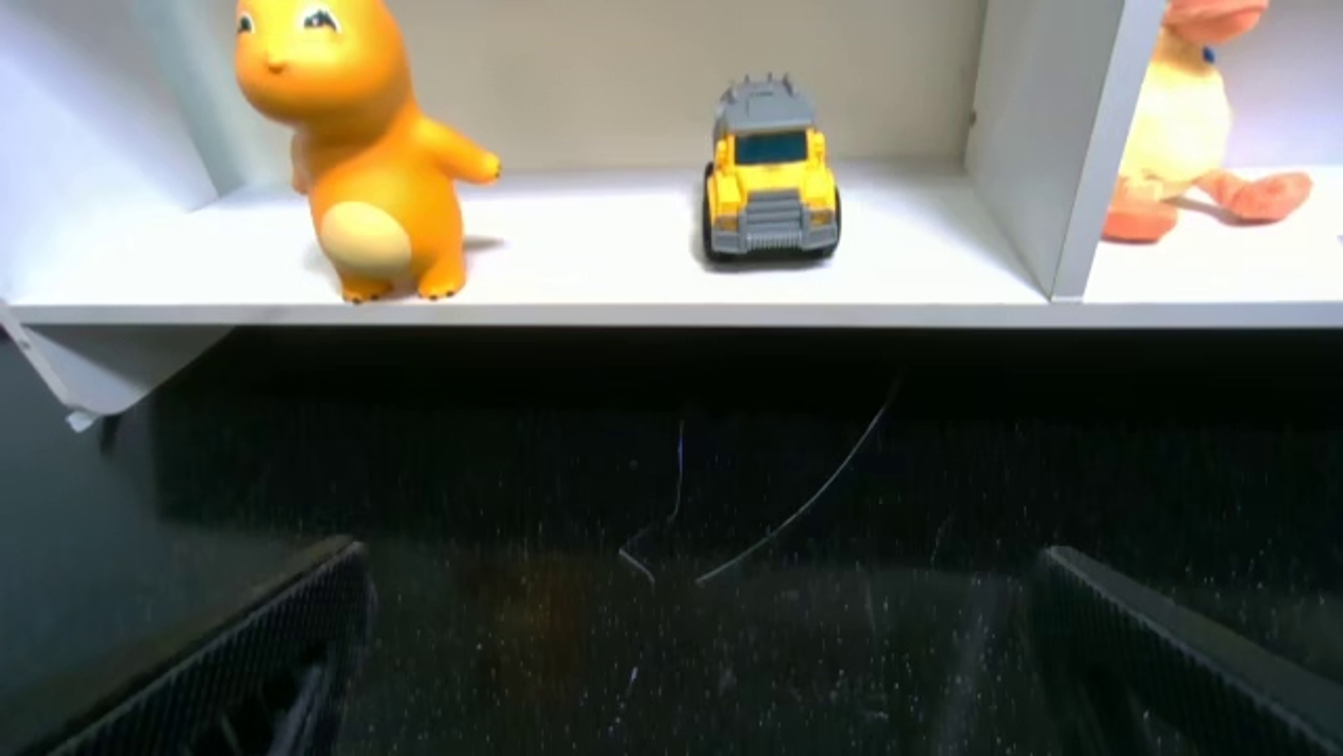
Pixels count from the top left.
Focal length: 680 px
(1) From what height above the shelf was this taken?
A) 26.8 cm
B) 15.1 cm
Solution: B
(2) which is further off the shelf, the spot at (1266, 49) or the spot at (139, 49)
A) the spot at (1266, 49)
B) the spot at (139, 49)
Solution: B
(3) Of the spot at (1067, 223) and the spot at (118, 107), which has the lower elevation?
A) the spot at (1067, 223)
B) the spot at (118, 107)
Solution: A
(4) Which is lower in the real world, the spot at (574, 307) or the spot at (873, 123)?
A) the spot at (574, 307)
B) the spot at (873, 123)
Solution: A
